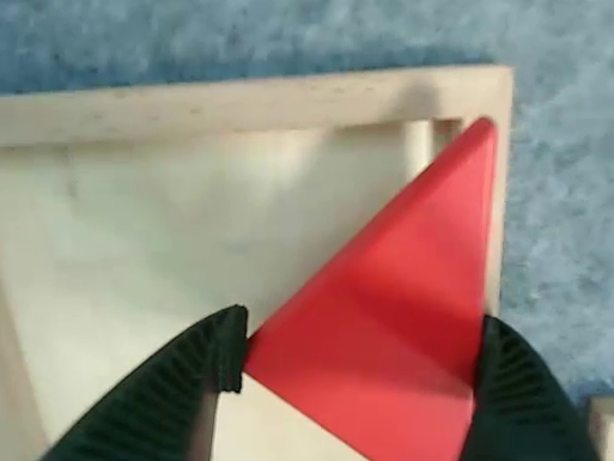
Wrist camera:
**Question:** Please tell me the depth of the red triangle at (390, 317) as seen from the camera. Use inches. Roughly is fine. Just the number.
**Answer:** 4

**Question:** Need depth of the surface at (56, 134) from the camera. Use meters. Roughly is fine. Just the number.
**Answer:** 0.11

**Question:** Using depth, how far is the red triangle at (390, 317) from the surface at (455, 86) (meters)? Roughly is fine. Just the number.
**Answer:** 0.05

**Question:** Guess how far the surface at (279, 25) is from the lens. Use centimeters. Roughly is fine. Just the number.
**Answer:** 11

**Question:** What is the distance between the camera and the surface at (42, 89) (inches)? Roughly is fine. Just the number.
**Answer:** 4

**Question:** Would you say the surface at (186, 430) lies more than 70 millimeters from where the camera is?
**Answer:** yep

